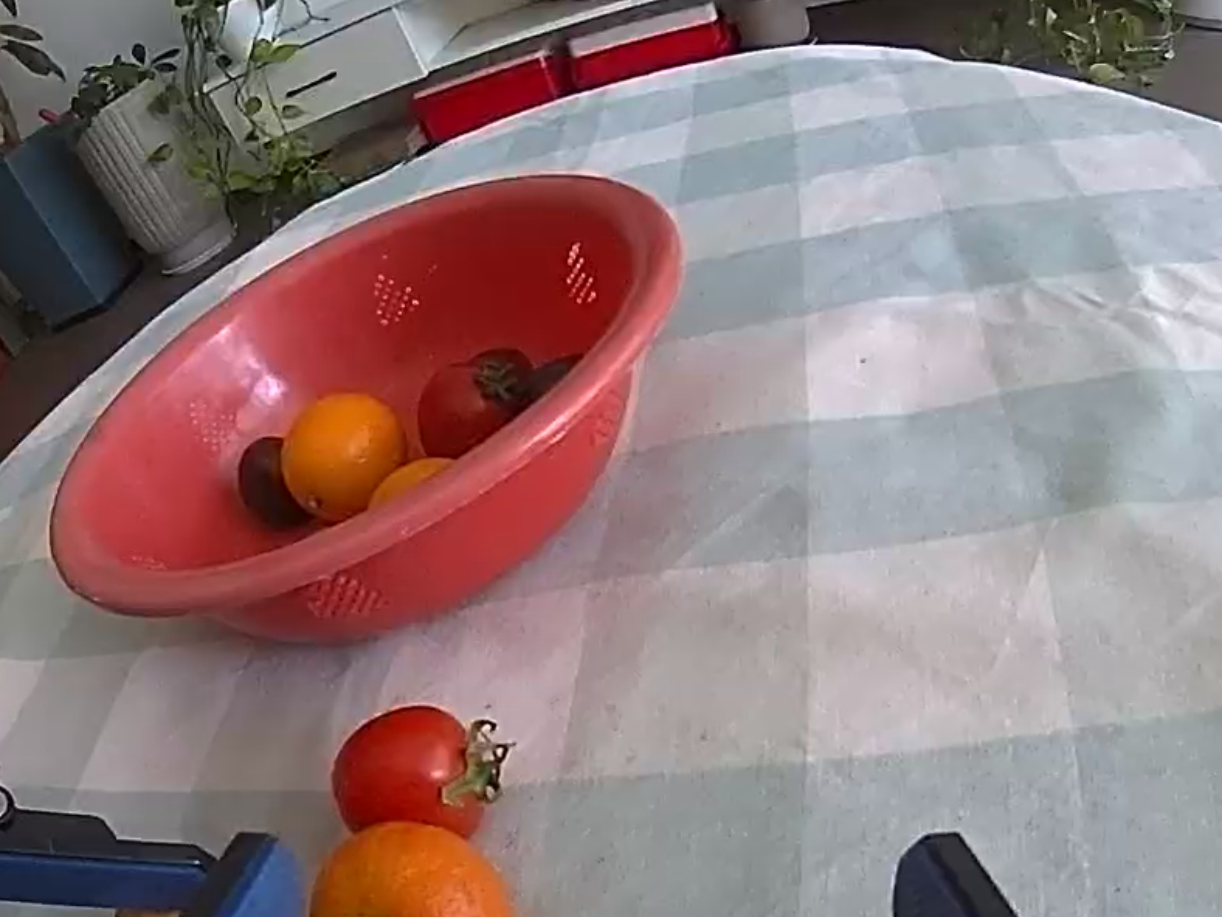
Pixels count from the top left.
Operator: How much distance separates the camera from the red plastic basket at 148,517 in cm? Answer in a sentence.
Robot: It's 26.8 cm away.
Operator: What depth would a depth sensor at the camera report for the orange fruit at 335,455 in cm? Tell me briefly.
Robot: Close to 26.7 cm.
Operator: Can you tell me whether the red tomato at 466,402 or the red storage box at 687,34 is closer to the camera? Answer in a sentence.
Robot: The closer one is the red tomato.
